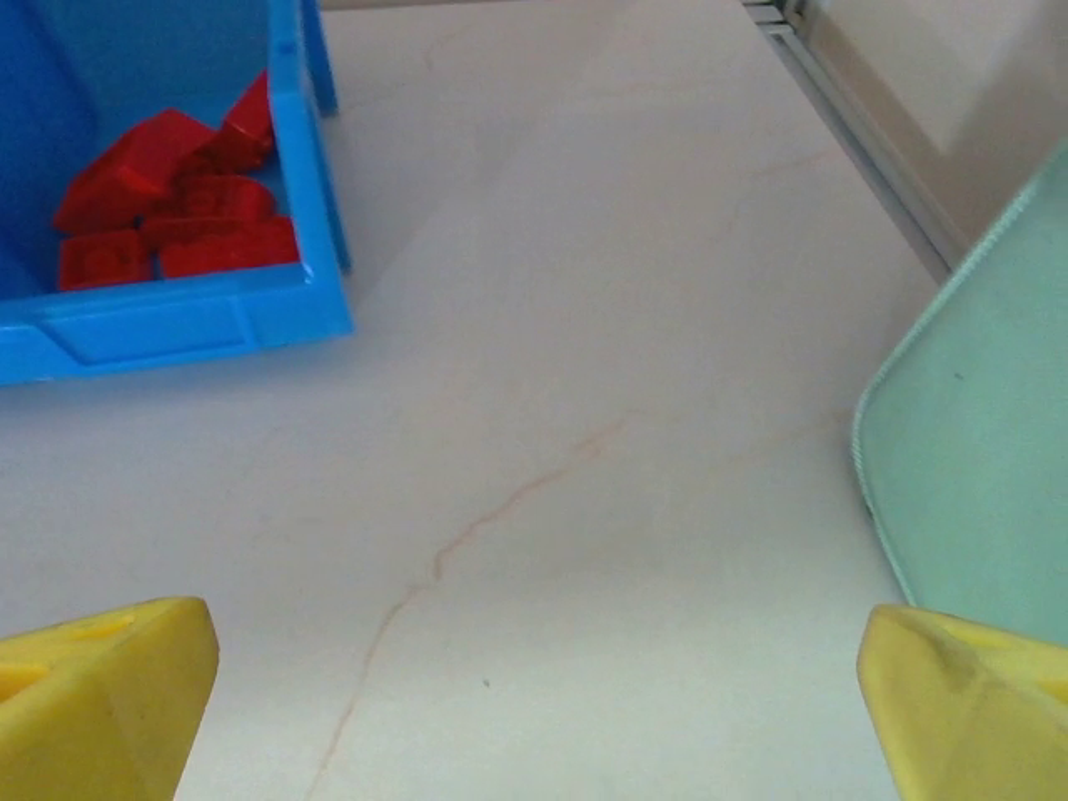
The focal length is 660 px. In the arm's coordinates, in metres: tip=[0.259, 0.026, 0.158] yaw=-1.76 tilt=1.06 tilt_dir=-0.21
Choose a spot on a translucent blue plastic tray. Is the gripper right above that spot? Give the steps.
Translucent blue plastic tray: at (90, 67)
Where the gripper would land: (519, 751)
Offset right in the image ≈ -0.240 m
Offset up in the image ≈ 0.325 m
Image right, in the arm's axes = (cos(yaw), sin(yaw)) = (cos(-1.76), sin(-1.76)) = (-0.188, -0.982)
Image up, in the arm's axes = (-sin(yaw), cos(yaw)) = (0.982, -0.188)
Move = offset right · image right + offset up · image up = -0.240 · (-0.188, -0.982) + 0.325 · (0.982, -0.188) = (0.364, 0.175) m
New position = tip + move = (0.259, 0.026) + (0.364, 0.175) = (0.623, 0.201) m
Length of the move = √(0.364² + 0.175²) = 0.404 m
Lined up (within 0.02 m)? 0.404 ≥ 0.02, so no
